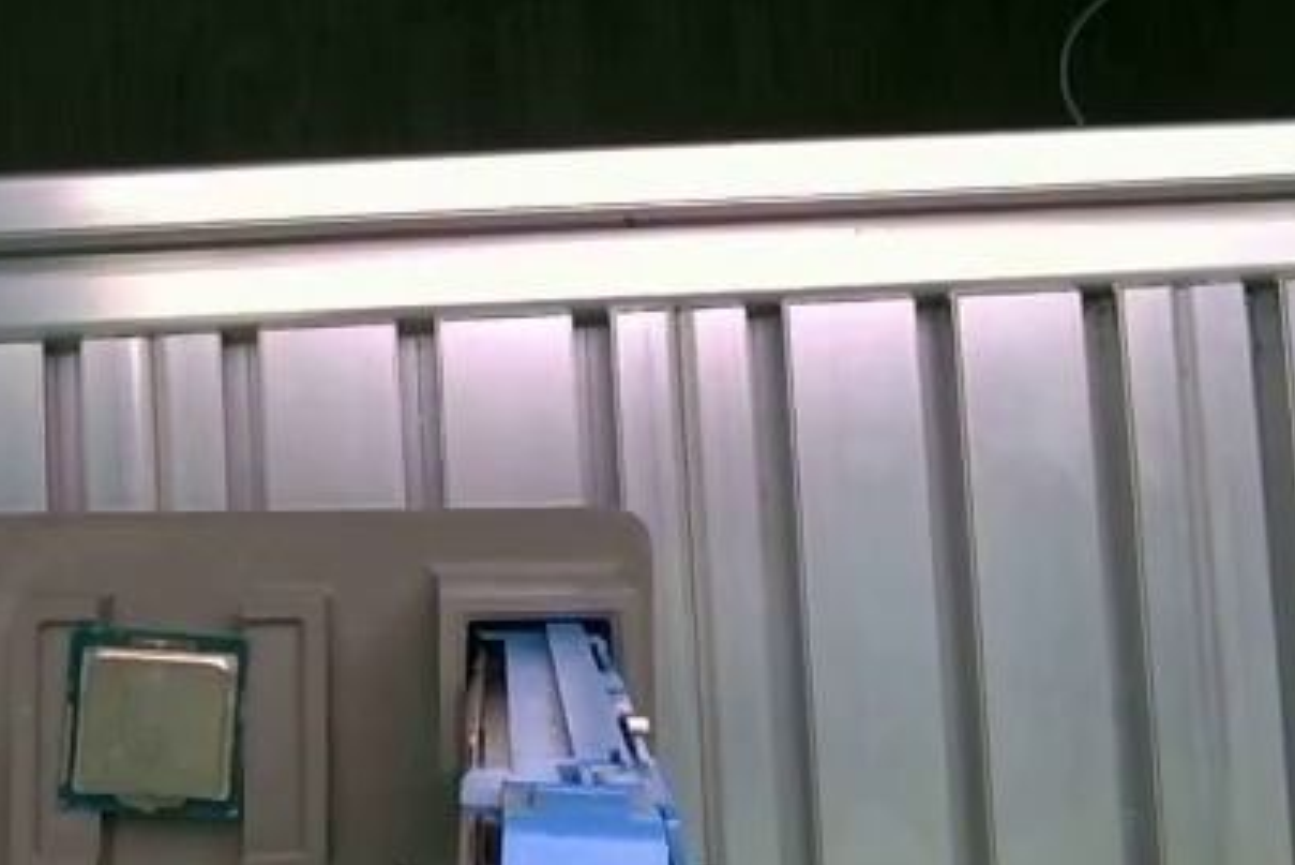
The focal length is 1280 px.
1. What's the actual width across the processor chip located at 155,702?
1.4 inches
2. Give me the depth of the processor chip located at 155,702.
10.4 inches
